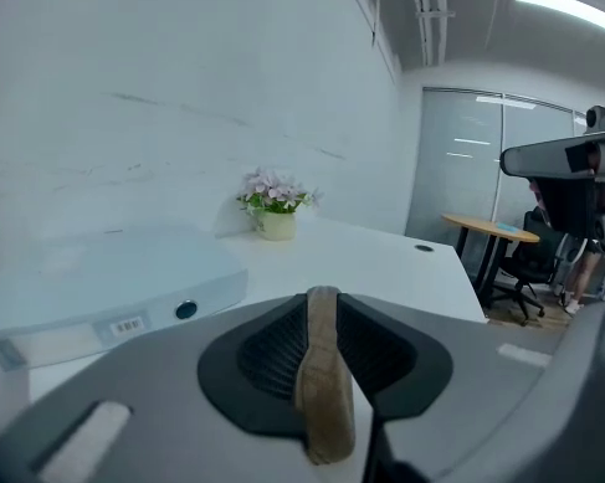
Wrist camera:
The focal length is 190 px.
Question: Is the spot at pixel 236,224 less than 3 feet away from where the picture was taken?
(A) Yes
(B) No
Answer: A

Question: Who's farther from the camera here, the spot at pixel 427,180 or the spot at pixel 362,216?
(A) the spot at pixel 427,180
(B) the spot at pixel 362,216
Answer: A

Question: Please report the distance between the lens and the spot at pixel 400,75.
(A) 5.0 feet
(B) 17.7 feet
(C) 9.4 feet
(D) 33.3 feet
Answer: A

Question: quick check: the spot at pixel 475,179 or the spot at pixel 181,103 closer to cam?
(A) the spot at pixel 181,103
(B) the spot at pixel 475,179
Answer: A

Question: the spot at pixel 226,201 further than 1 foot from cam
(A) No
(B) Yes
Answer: B

